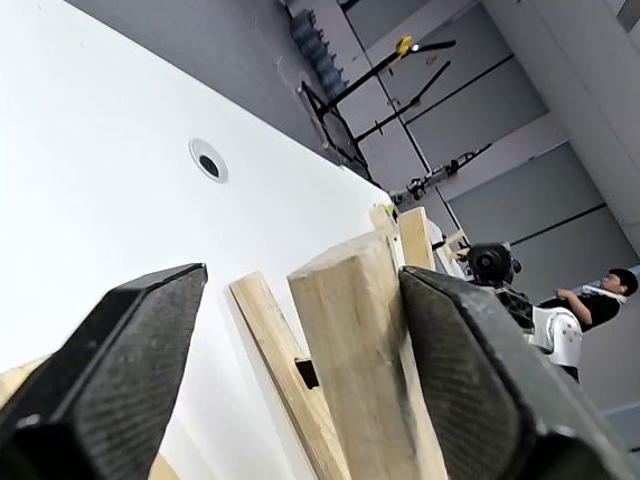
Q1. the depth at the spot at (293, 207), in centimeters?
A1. I'd estimate 54.9 centimeters.

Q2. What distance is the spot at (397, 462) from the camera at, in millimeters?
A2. Maybe 87 millimeters.

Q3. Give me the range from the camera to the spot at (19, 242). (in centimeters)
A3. 18.4 centimeters.

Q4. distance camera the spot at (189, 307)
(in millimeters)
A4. About 90 millimeters from the camera.

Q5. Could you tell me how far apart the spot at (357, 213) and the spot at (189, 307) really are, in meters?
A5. That's roughly 0.808 meters.

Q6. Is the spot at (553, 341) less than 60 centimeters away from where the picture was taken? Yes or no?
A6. Yes

